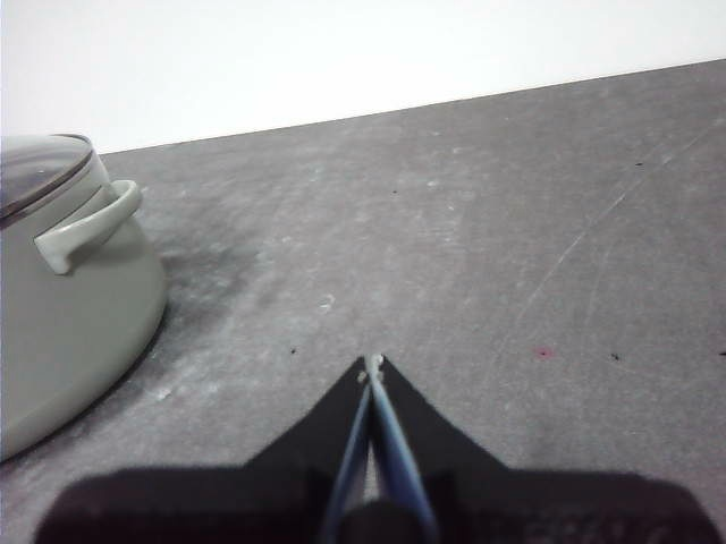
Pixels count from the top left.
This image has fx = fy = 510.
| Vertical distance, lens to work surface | 215mm |
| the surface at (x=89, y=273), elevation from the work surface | 87mm |
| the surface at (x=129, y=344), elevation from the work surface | 31mm |
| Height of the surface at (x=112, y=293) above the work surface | 67mm |
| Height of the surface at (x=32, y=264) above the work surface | 109mm |
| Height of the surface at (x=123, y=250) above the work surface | 83mm |
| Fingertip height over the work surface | 123mm |
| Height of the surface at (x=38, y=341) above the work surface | 72mm |
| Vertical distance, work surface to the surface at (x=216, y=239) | 0mm |
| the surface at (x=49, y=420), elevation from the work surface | 25mm |
